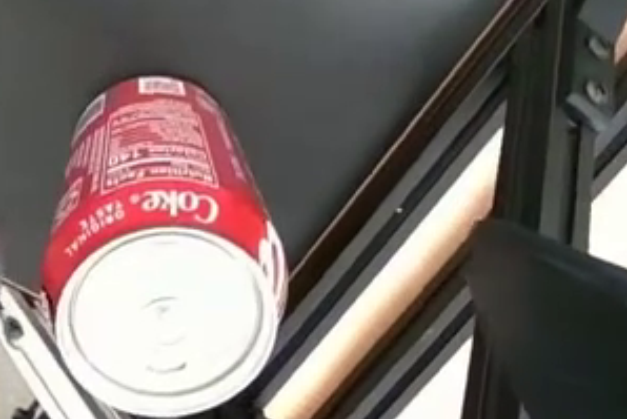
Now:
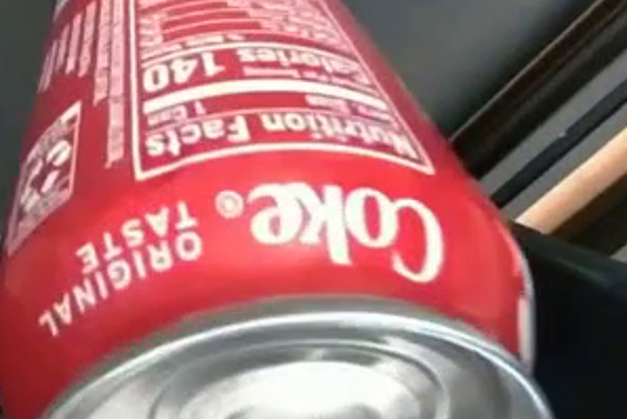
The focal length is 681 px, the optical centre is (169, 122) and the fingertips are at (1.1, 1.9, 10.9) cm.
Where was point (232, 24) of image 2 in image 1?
[149, 138]
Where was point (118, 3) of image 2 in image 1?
[102, 134]
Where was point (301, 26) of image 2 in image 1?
[182, 137]
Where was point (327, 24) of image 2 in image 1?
[197, 136]
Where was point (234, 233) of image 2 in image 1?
[135, 208]
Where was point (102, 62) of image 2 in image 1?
[92, 159]
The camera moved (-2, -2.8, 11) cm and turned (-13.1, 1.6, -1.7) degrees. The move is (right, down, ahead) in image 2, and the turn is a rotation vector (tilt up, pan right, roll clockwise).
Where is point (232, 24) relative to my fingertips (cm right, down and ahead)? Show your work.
Same point in image 1: (149, 138)
Lens distortion: small
With the camera's turn undone = (149, 138) rotated by (13.1, -1.6, 1.7) degrees = (131, -21)
Shift in x = 131 - 232 = -101 px
Pixels from centre = 131 - 169 = -38 px
Depth = (focal length * move right - pixels from centre * move ahead) / shift = (681 * (-2) - (-38) * 11) / (-101) = (-1362 - (-418)) / (-101) = -944 / (-101) = 9.3 cm
Right of the camera = (x - centre x) * depth / focal length = (232 - 169) * 9.3 / 681 = 0.9 cm
Down from the camera = (y - centre y) * depth / focal length = (24 - 122) * 9.3 / 681 = -1.3 cm
Offset = (right, down, depth) - fingertips = (0.9, -1.3, 9.3) - (1.1, 1.9, 10.9) = (-0.2, -3.2, -1.6) cm
If I closed now, would that point be between the fingertips? no
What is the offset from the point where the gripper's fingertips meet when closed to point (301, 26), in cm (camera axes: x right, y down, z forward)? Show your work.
Same point in image 1: (182, 137)
Lens distortion: small
With the camera's turn undone = (182, 137) rotated by (13.1, -1.6, 1.7) degrees = (165, -21)
Shift in x = 165 - 301 = -136 px
Pixels from centre = 165 - 169 = -4 px
Depth = (focal length * move right - pixels from centre * move ahead) / shift = (681 * (-2) - (-4) * 11) / (-136) = (-1362 - (-44)) / (-136) = -1318 / (-136) = 9.7 cm
Right of the camera = (x - centre x) * depth / focal length = (301 - 169) * 9.7 / 681 = 1.9 cm
Down from the camera = (y - centre y) * depth / focal length = (26 - 122) * 9.7 / 681 = -1.4 cm
Offset = (right, down, depth) - fingertips = (1.9, -1.4, 9.7) - (1.1, 1.9, 10.9) = (0.8, -3.3, -1.2) cm
If I closed now, would that point be between the fingertips? no
